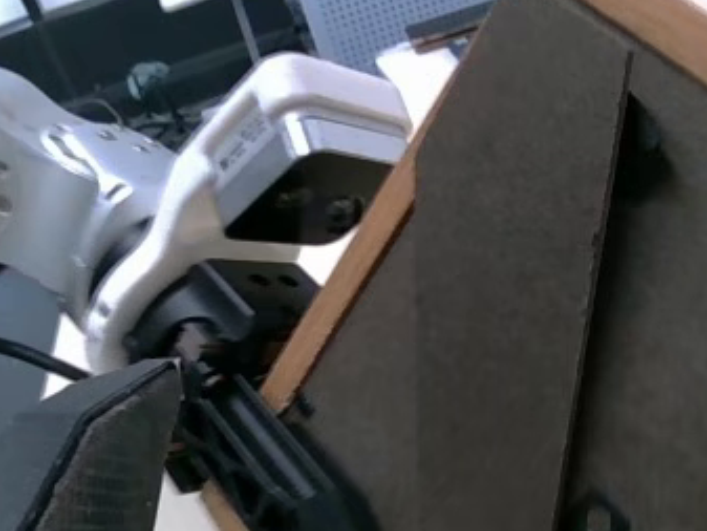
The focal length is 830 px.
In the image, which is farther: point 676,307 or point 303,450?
point 303,450

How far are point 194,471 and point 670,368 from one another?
0.131 meters

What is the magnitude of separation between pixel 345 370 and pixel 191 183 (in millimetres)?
63

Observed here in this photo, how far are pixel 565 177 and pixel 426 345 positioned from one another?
49 mm

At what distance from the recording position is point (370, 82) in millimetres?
215

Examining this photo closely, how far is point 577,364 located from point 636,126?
4.4 centimetres

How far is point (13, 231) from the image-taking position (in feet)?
0.871

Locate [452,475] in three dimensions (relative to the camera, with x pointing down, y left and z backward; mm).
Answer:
(44, -21, -173)

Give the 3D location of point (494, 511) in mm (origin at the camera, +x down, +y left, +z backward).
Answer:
(50, -29, -166)

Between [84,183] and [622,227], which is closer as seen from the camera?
[622,227]

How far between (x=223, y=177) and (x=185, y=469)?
3.07 inches

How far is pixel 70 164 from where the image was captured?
25.8 cm

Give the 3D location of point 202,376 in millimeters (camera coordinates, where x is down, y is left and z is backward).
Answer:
(28, 38, -210)

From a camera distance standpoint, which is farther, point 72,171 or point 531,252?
point 72,171

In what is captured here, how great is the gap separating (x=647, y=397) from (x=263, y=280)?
0.117 m

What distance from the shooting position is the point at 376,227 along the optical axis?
0.189 metres

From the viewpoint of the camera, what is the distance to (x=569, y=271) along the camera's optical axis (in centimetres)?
15.1

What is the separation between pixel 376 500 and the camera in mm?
188

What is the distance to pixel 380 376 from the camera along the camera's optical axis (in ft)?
0.619

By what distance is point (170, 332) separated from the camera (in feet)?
0.722

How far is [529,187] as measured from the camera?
0.518 ft
